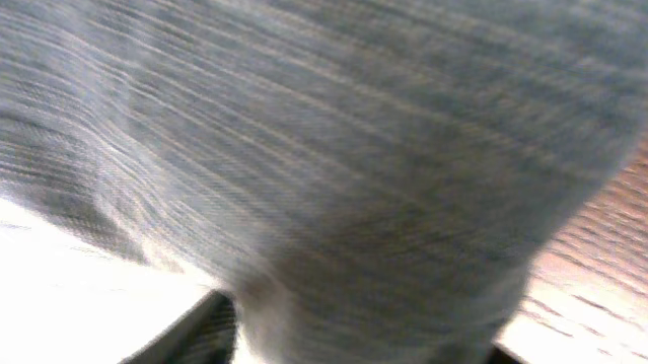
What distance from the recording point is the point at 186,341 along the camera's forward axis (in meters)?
0.062

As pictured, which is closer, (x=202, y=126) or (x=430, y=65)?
(x=430, y=65)

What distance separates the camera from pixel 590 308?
0.265 feet

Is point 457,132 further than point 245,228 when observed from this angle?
No

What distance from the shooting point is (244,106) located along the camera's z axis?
0.278ft

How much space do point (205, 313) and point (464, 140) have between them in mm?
68

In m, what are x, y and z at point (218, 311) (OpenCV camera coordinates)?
(-0.025, 0.030, 0.077)

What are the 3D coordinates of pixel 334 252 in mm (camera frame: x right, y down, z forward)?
(3, 18, 85)

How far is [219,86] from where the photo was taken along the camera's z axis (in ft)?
0.281

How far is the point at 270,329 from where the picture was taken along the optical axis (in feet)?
0.300

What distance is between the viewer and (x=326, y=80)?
7.6 centimetres

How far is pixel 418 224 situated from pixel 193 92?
6.8 cm

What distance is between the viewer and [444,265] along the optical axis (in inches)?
3.12

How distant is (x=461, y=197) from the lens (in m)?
0.074

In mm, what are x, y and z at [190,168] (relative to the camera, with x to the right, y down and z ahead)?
(-38, -4, 95)

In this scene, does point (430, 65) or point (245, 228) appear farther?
point (245, 228)

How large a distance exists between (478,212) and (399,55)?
0.039 metres

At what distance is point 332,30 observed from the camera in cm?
7.3

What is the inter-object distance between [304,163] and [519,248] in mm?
54

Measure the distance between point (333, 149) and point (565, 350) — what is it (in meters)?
0.084

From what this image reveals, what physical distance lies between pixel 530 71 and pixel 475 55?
0.45 inches
